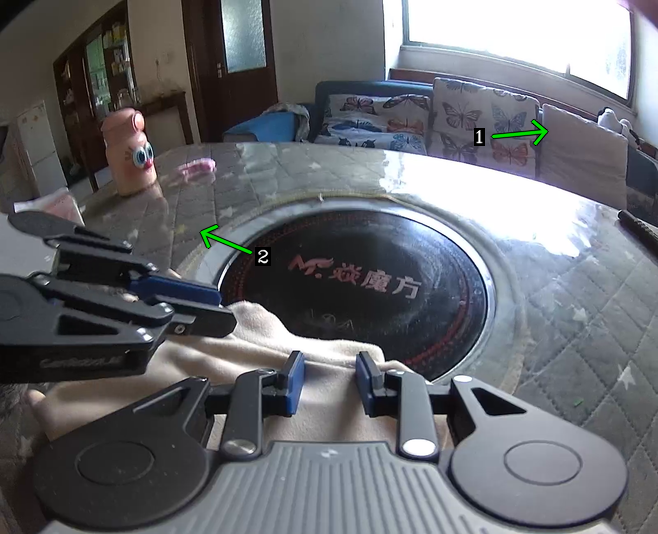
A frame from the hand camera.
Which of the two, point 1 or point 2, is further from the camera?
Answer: point 1
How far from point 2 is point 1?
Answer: 68 in
